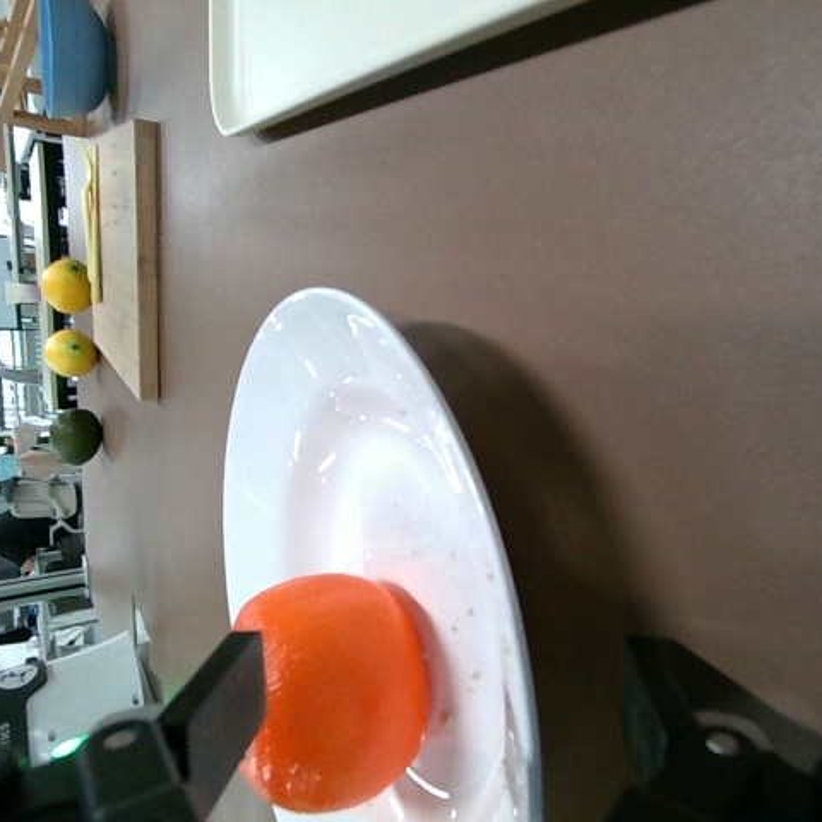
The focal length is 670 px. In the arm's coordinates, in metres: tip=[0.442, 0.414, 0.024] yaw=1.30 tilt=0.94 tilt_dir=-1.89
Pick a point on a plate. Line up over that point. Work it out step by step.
Plate: at (351, 478)
Spot straight below the gripper: (543, 624)
Gap right in the image: about -0.099 m
Gap up in the image: about 0.028 m
Image right, in the arm's axes = (cos(yaw), sin(yaw)) = (cos(1.30), sin(1.30)) = (0.267, 0.964)
Image up, in the arm's axes = (-sin(yaw), cos(yaw)) = (-0.964, 0.267)
Move = gap right * image right + gap up * image up = -0.099 * (0.267, 0.964) + 0.028 * (-0.964, 0.267) = (-0.053, -0.088) m
New position = tip + move = (0.442, 0.414) + (-0.053, -0.088) = (0.389, 0.326) m
Length of the move = sqrt((-0.053)^2 + (-0.088)^2) = 0.103 m
Already lined up (within 0.02 m)? 0.103 >= 0.02, so no
